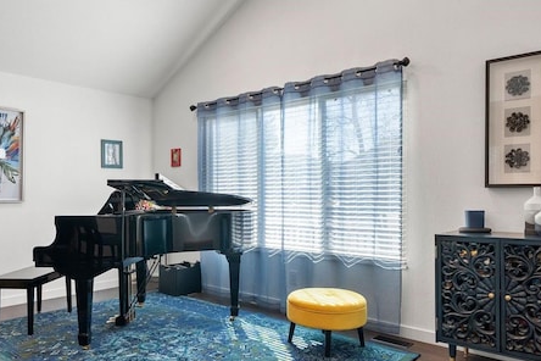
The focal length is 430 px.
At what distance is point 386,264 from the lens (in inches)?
134

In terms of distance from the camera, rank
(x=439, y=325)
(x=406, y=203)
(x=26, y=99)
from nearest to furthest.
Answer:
(x=439, y=325), (x=406, y=203), (x=26, y=99)

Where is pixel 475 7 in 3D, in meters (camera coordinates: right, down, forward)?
(1.38, -1.16, 3.13)

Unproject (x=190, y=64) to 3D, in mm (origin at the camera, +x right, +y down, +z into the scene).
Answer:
(-932, -1342, 4973)

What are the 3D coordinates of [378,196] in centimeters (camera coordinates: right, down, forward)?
(83, 13, 345)

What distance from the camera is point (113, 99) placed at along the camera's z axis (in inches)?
199

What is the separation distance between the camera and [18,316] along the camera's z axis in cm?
356

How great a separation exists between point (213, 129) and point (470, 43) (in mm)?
2492

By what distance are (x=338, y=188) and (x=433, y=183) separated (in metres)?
0.74

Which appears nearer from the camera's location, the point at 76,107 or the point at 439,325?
the point at 439,325

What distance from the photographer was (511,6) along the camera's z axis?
9.86ft

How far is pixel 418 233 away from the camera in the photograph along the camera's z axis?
332 cm

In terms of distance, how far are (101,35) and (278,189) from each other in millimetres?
2313

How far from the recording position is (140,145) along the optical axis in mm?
5329

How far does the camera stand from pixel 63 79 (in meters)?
4.50

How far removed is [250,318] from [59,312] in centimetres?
174

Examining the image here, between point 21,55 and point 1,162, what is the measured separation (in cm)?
105

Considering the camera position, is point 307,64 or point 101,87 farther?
point 101,87

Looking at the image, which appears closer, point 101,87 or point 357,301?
point 357,301

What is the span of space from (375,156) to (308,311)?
133cm

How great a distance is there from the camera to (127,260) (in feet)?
9.59

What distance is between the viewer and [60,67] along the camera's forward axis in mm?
4319

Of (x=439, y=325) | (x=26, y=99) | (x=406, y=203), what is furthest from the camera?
(x=26, y=99)
